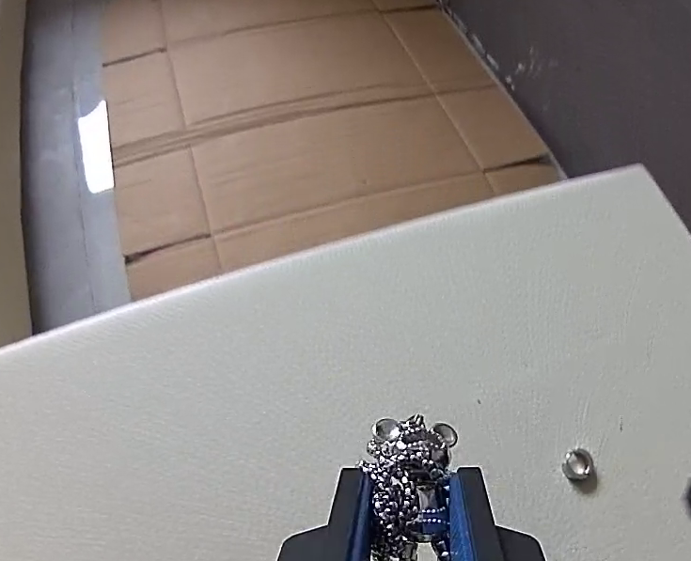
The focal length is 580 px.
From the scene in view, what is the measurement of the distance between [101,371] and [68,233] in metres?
0.631

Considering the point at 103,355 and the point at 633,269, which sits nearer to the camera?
the point at 103,355

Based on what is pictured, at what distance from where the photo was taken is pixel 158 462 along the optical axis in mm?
203

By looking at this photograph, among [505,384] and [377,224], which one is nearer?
[505,384]

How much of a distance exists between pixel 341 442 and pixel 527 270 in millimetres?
117

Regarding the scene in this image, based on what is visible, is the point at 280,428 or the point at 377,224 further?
the point at 377,224

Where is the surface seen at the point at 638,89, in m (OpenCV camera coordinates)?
(0.384, -0.266, 0.678)

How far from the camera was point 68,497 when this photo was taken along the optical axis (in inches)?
7.58

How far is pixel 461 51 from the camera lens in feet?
3.354

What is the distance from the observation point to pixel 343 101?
3.029ft

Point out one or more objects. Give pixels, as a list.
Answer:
- bunched necklace (407, 482)

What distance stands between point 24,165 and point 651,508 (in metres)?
0.942

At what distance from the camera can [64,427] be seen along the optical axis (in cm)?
20.6

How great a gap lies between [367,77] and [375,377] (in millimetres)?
828

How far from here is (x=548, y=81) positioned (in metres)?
0.857

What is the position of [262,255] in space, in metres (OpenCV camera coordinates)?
(-0.110, -0.034, 0.764)

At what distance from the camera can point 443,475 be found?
0.124 m

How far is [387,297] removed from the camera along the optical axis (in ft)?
0.805
